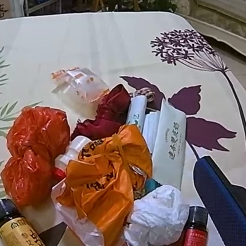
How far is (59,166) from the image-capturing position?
183 mm

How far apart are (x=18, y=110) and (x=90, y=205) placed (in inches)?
6.04

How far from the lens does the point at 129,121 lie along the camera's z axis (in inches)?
8.64

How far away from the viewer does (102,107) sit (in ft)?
0.727

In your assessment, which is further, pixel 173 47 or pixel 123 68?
pixel 173 47

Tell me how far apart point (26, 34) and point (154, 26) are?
8.63 inches

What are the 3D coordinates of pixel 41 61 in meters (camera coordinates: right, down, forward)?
(-0.109, -0.082, 0.314)

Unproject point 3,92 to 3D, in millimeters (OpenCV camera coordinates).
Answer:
(-142, -34, 266)

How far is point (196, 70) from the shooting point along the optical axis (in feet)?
1.046

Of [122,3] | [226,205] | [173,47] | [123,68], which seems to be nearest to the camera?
[226,205]

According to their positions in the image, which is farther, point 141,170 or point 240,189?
point 141,170

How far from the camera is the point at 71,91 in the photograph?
0.277 m

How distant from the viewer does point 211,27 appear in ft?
4.919

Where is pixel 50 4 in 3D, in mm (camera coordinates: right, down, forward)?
(-437, -731, 1348)

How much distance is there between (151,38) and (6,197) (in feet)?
1.014

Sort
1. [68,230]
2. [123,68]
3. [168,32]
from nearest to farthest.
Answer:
1. [68,230]
2. [123,68]
3. [168,32]

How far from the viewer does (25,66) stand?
0.305m

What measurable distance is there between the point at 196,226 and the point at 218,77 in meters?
0.218

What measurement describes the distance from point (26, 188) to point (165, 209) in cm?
9.5

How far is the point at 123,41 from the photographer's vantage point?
363mm

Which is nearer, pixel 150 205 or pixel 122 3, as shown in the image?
pixel 150 205

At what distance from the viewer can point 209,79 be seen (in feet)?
1.012
